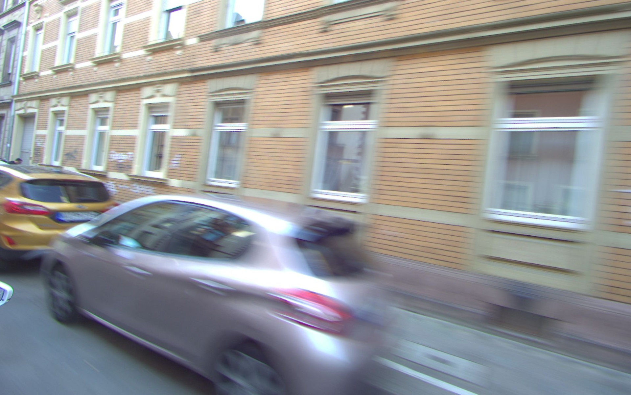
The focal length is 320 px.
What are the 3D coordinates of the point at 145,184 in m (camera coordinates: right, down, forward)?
(-4.79, -0.60, 9.04)

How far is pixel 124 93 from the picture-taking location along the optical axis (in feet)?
32.5

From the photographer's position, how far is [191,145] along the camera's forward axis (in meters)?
8.14

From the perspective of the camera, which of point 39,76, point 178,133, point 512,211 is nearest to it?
point 512,211

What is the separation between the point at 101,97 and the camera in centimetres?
1041

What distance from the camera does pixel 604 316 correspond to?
389 centimetres

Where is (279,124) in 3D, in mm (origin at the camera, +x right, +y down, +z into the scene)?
(-786, -1641, 6760)

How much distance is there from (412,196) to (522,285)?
1.92 m

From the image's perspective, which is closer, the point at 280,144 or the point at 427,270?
the point at 427,270

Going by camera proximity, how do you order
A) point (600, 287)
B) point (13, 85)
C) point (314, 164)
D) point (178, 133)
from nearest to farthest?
point (600, 287)
point (314, 164)
point (178, 133)
point (13, 85)

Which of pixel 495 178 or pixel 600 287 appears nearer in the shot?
pixel 600 287

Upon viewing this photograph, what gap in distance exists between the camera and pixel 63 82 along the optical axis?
39.6 ft

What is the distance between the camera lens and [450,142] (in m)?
5.01

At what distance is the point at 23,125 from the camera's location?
47.3 ft

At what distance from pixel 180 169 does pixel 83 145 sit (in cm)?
528

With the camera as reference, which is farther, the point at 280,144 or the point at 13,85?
the point at 13,85

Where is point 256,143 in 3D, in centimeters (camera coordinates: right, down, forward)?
(-132, -131, 704)

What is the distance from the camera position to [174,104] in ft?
28.1

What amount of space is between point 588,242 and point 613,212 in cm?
44

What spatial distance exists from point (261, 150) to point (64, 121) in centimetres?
940

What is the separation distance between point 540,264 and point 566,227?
0.61 m

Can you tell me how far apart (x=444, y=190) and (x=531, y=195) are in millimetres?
1273

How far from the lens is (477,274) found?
4692 mm
